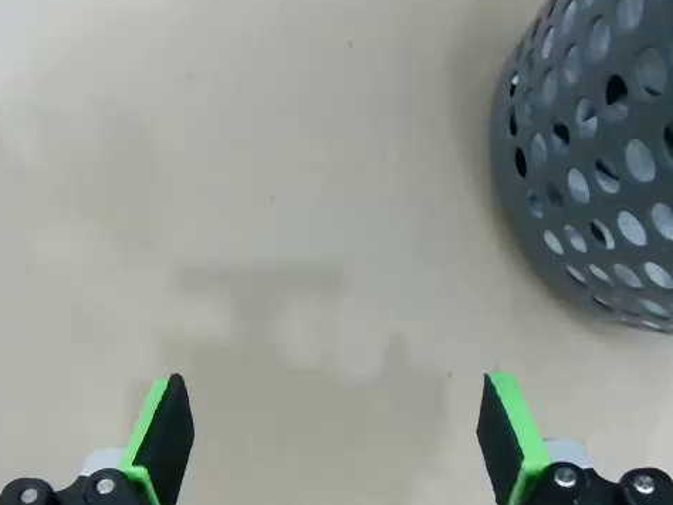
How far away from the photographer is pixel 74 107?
244 millimetres

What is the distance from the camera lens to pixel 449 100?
283mm

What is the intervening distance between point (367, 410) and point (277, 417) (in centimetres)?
4.6

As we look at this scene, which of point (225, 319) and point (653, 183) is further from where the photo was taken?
point (225, 319)

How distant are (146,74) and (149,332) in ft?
0.445

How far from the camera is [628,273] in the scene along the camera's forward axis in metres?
0.188

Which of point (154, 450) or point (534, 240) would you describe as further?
point (534, 240)

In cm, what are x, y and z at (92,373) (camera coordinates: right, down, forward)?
(-12.1, 6.1, 23.3)

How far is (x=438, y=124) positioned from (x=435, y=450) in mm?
180

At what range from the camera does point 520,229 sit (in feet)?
0.865

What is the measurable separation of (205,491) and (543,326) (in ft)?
0.676

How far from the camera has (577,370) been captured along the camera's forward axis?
0.281 m

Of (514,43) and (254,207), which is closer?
(254,207)

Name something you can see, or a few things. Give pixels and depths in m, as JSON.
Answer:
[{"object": "black basket", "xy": [656, 145], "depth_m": 0.138}]

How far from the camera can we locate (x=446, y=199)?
0.276 meters

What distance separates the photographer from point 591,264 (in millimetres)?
214

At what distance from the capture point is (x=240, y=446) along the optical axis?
243mm

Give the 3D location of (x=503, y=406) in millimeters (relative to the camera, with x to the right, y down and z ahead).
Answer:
(38, 35, 110)
